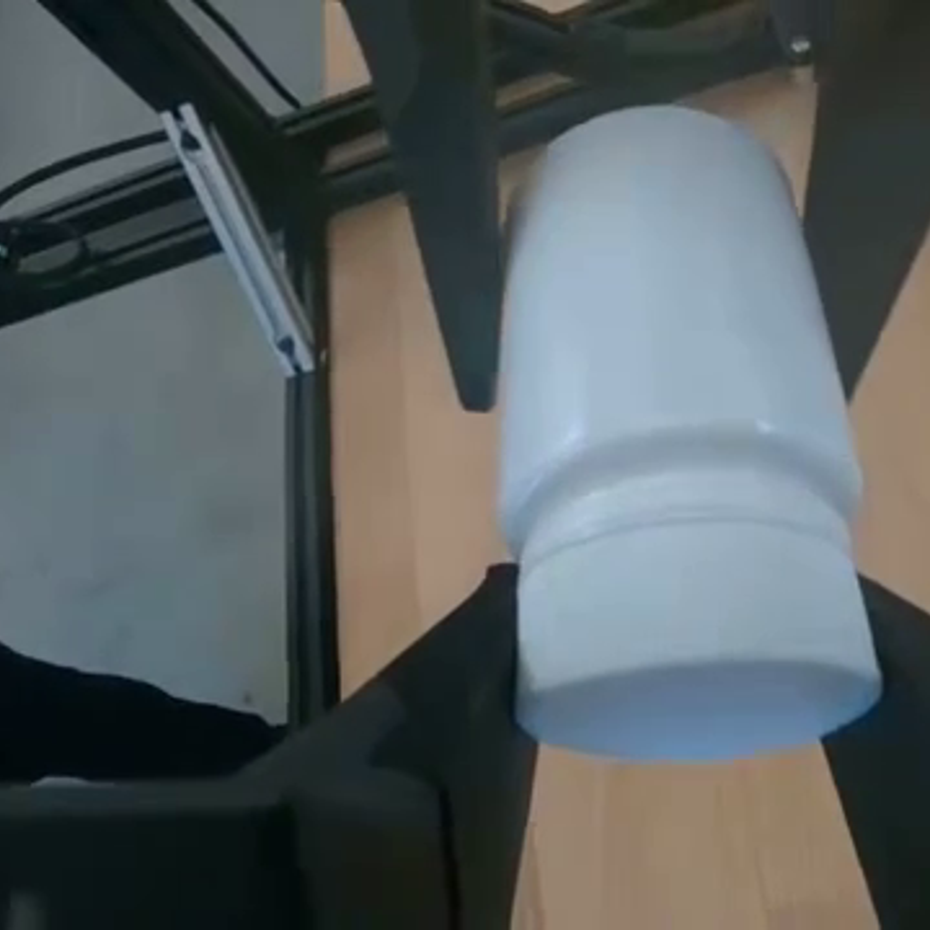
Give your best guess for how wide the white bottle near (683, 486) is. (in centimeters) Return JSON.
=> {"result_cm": 3.6}
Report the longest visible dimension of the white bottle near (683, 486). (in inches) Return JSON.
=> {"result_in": 3.1}
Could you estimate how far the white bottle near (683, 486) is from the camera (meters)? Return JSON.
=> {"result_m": 0.078}
